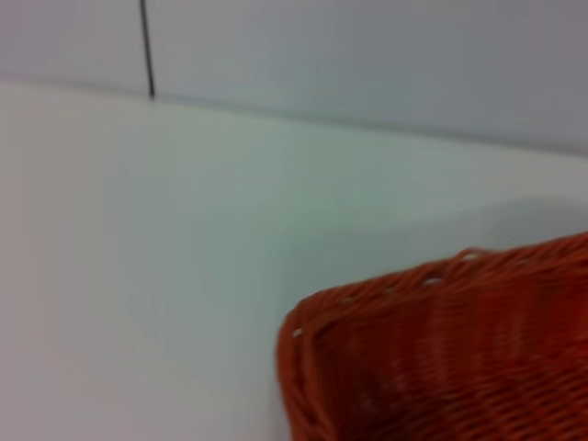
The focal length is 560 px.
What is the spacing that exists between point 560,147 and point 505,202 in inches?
3.58

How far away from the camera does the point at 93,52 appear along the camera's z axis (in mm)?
396

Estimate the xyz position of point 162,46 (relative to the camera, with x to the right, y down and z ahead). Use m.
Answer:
(-0.088, -0.124, 0.394)

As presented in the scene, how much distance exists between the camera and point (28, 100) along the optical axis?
403 millimetres

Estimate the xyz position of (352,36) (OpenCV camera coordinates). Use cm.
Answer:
(4.4, -12.8, 38.5)

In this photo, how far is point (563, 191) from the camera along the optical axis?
417 millimetres

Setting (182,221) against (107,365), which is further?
(182,221)

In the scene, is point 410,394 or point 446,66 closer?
point 410,394

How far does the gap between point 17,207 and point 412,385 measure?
0.817 ft

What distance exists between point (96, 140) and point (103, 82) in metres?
0.054

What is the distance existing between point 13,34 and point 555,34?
1.205ft

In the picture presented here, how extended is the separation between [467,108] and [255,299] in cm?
23.0

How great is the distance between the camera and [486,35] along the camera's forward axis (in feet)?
1.253

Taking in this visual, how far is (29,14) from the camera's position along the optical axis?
1.227 feet

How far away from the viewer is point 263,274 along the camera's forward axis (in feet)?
1.095

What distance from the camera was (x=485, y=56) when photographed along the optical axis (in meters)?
0.394

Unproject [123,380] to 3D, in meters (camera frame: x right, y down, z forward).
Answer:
(-0.082, 0.079, 0.281)

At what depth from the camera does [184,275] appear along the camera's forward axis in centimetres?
32.6

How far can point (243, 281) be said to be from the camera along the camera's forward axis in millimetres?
329

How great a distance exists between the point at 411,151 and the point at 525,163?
8.9 centimetres

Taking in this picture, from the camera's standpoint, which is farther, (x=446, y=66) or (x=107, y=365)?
(x=446, y=66)
